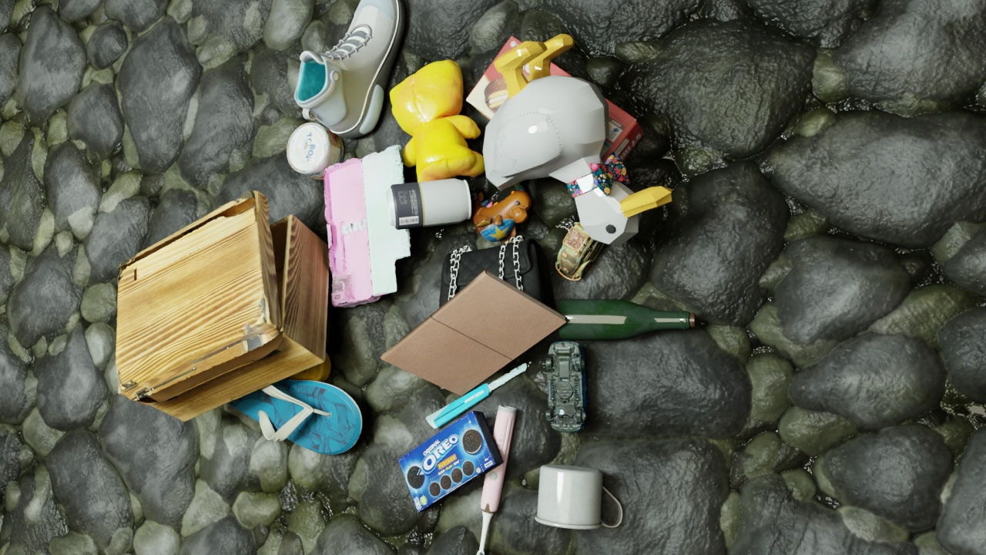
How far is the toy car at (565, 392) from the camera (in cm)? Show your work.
Edge pixels: (563, 340), (566, 432)
Physical size ~ 12.3 cm
Size in the image = sqrt((566 - 563)**2 + (432 - 340)**2) = 92 px
Focal length ~ 710 px
Depth = focal length * physical size / size in the image = 710 * 12.3 / 92 = 94.9 cm
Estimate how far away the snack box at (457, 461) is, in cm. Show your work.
Edge pixels: (407, 484), (491, 433)
Physical size ~ 13.7 cm
Size in the image = sqrt((491 - 407)**2 + (484 - 433)**2) = 98 px
Depth = focal length * physical size / size in the image = 710 * 13.7 / 98 = 99.3 cm
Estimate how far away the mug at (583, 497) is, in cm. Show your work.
Edge pixels: (536, 507), (622, 507)
Physical size ~ 11.0 cm
Size in the image = 622 - 536 = 86 px
Depth = focal length * physical size / size in the image = 710 * 11.0 / 86 = 90.8 cm
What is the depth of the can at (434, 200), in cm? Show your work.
Edge pixels: (389, 207), (471, 199)
Physical size ~ 11.8 cm
Size in the image = sqrt((471 - 389)**2 + (207 - 199)**2) = 82 px
Depth = focal length * physical size / size in the image = 710 * 11.8 / 82 = 102.2 cm
